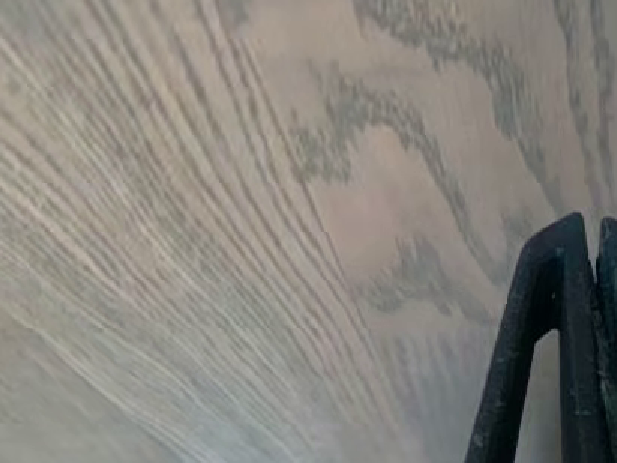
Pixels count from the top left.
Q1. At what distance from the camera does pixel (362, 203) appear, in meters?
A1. Roughly 0.343 meters from the viewpoint.

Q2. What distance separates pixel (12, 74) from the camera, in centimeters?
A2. Approximately 28.6 centimeters.

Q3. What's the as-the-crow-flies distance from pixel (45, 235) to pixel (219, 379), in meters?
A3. Looks like 0.139 meters.

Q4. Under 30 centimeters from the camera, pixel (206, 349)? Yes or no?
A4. No.

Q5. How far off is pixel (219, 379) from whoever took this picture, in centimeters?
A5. 46.7 centimeters.

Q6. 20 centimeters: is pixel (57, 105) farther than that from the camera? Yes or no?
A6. Yes.

